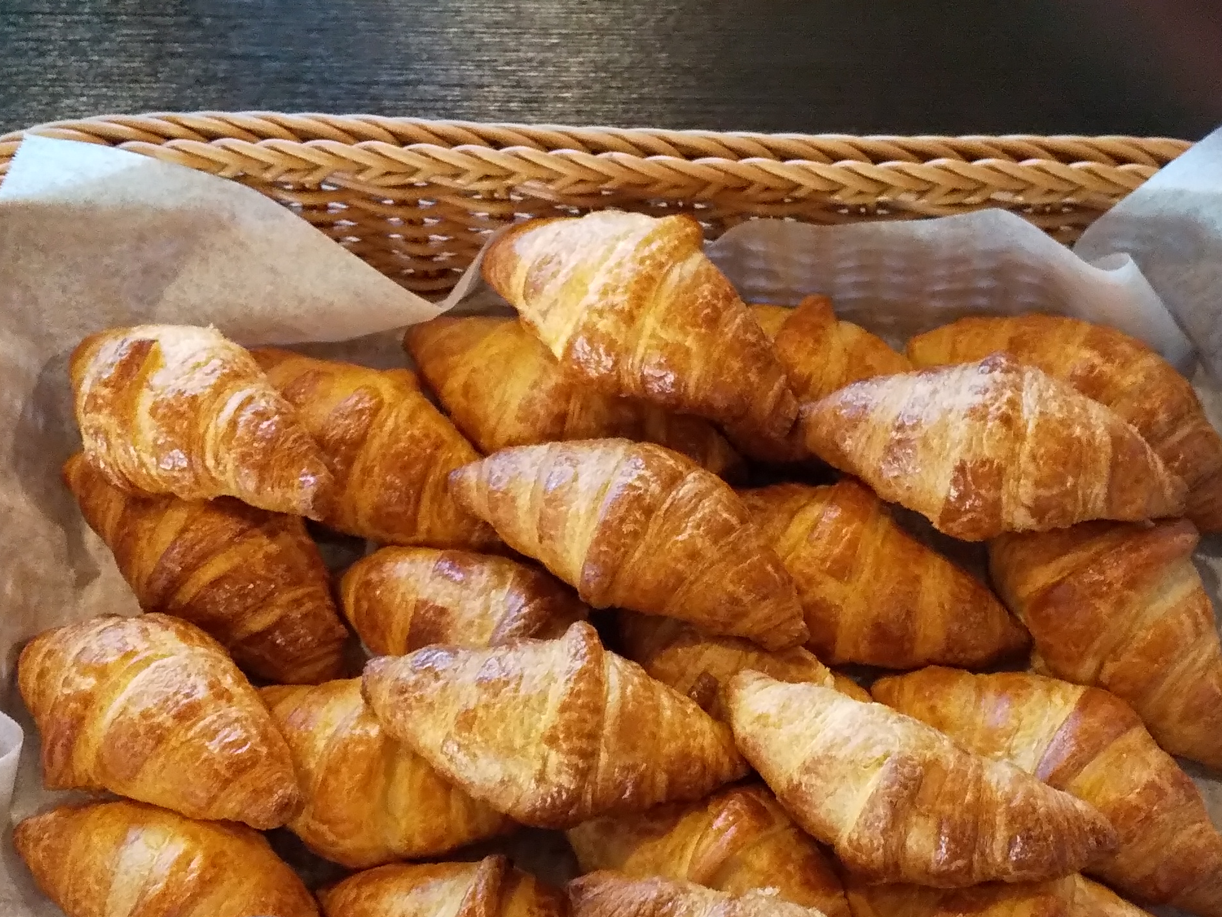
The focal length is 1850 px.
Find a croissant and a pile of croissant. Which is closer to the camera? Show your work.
Croissant: pixel (907, 794), depth ≈ 45.1 cm
Pile of croissant: pixel (687, 680), depth ≈ 50.1 cm
Comparison: 45.1 < 50.1
Answer: croissant
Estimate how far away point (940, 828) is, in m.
0.453
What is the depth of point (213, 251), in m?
0.539
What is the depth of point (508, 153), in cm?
52.6
